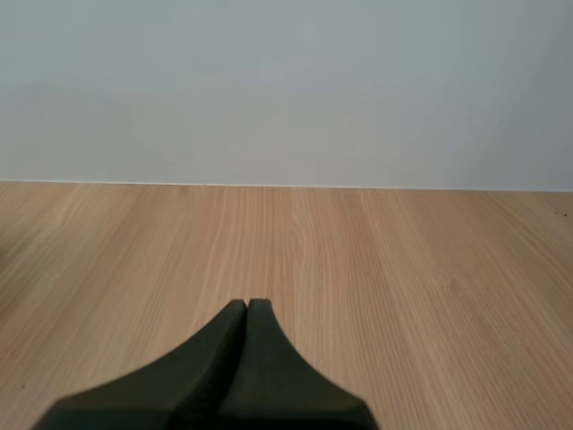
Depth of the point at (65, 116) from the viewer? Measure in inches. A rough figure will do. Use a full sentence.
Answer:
In camera coordinates, the point at (65, 116) has a depth of 15 in.
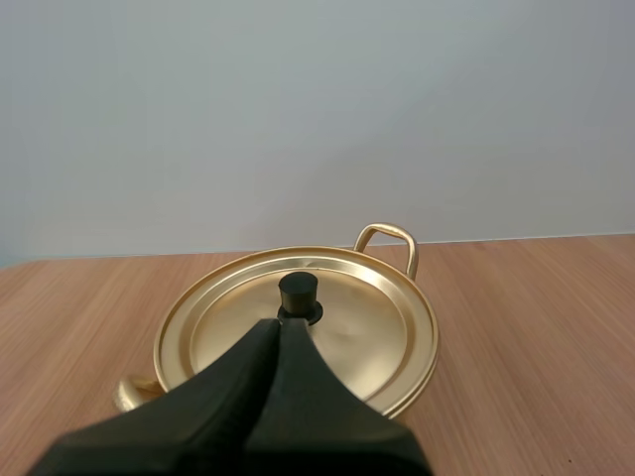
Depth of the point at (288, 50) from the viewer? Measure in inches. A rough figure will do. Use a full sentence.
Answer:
In camera coordinates, the point at (288, 50) has a depth of 14 in.
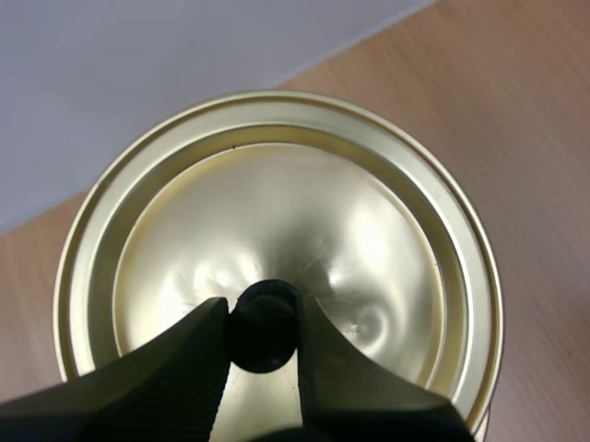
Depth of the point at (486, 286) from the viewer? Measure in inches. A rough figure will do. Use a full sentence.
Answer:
In camera coordinates, the point at (486, 286) has a depth of 5 in.
